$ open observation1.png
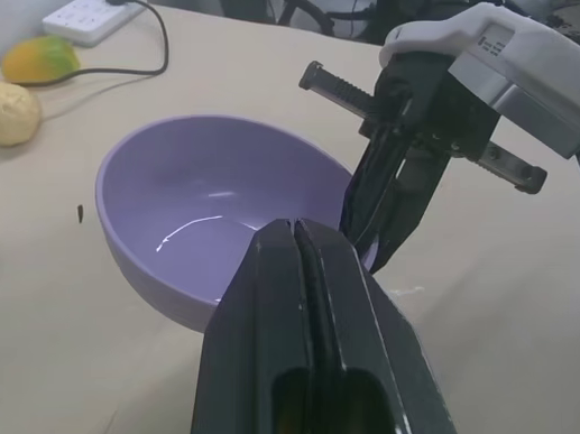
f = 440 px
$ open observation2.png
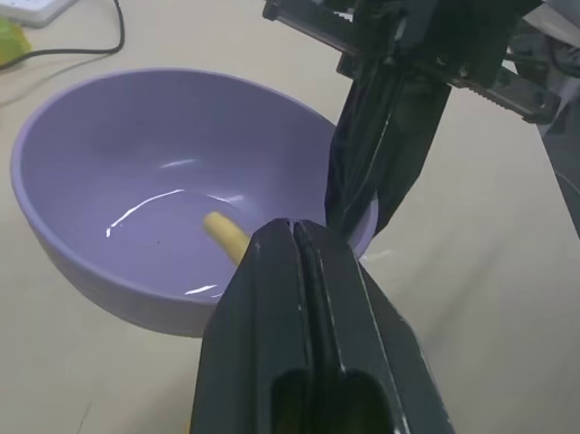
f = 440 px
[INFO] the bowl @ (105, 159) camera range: 198 mm
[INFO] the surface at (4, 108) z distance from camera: 481 mm
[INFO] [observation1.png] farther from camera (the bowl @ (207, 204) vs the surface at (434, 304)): the surface at (434, 304)
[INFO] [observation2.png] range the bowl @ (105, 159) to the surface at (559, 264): 409 mm
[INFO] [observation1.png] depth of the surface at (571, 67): 120 mm
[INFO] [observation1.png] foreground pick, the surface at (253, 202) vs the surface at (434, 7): the surface at (434, 7)
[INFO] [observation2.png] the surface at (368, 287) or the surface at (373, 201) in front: the surface at (368, 287)
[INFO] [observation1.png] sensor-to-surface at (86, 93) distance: 560 mm
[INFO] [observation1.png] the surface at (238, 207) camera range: 248 mm
